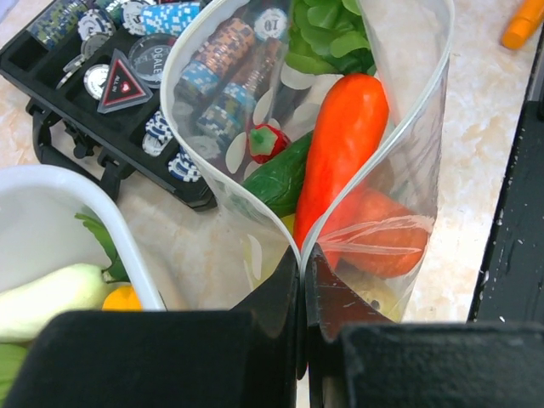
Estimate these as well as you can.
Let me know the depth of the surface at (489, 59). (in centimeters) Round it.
From the viewpoint of this photo, the surface at (489, 59) is 41 centimeters away.
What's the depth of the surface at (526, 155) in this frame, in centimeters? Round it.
Looking through the camera, the surface at (526, 155) is about 36 centimeters away.
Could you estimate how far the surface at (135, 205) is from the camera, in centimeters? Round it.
The distance from the camera to the surface at (135, 205) is 42 centimeters.
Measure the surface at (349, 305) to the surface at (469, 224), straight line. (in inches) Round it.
The distance of the surface at (349, 305) from the surface at (469, 224) is about 13 inches.
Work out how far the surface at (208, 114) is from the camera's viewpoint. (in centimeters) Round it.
The surface at (208, 114) is at a depth of 19 centimeters.
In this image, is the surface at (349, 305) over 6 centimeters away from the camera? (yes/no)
Yes.
